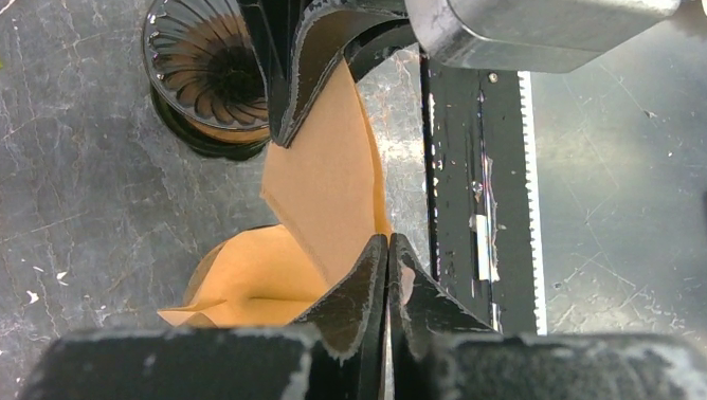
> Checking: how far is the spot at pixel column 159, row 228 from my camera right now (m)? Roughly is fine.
0.42
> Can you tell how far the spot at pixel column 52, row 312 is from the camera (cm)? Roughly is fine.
40
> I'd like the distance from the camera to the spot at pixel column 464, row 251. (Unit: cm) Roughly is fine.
48
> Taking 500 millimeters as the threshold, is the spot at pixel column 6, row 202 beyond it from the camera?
No.
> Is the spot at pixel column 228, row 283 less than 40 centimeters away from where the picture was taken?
Yes.
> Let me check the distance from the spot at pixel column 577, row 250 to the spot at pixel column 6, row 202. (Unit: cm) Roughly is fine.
56
